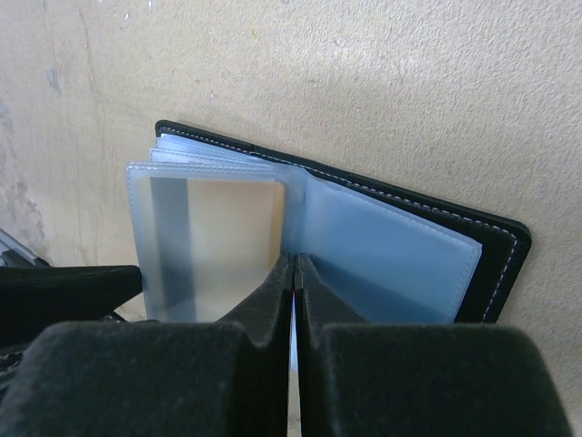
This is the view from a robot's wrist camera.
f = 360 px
(1) The spot at pixel (532, 97) is how far from the camera? Answer in centimeters.
Solution: 9.0 centimeters
(2) i need the depth for the spot at pixel (493, 219)
Answer in centimeters.
Solution: 10.2 centimeters
(3) How far does the camera sit from the spot at pixel (513, 300)? Answer in centimeters.
Solution: 10.9 centimeters
(4) distance from camera to the spot at pixel (298, 39)? Answer in centimeters.
Solution: 12.2 centimeters
(5) From the camera, how far is the spot at pixel (363, 31)? Answer in centimeters.
Solution: 10.9 centimeters
(6) What distance separates the spot at pixel (229, 163) from the camera? Answer in centimeters.
Solution: 13.8 centimeters
(7) Length of the straight line joining the spot at pixel (355, 199) and the spot at pixel (513, 300)? Answer in centimeters.
Solution: 5.8 centimeters
(8) what depth is the spot at pixel (355, 199) at
Answer in centimeters.
Solution: 12.3 centimeters
